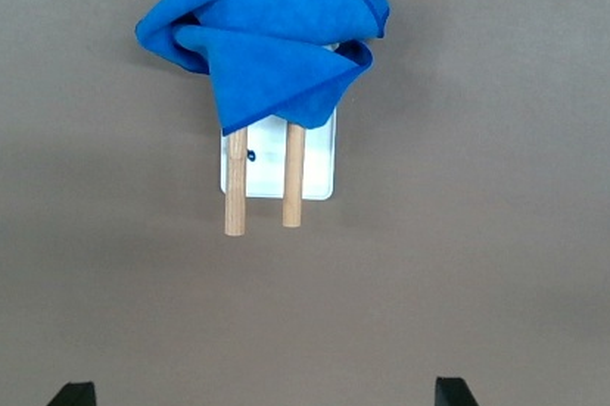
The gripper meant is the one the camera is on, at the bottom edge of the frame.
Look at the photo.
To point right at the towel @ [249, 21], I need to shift 2.7cm left and 14.4cm up.
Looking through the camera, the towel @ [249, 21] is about 37.9cm away.
